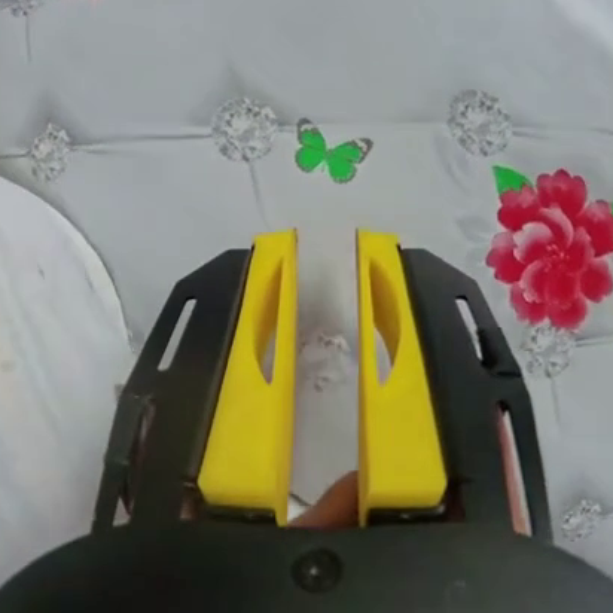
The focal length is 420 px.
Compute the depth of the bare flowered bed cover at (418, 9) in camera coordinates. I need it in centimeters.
It's roughly 16.7 centimetres from the lens.
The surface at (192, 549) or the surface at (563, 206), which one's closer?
The surface at (192, 549) is closer.
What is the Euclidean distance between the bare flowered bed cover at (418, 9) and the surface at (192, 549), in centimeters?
~22.3 centimetres
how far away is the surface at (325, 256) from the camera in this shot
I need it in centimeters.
That's 19.0 centimetres.
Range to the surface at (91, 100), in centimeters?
That's 18.5 centimetres.
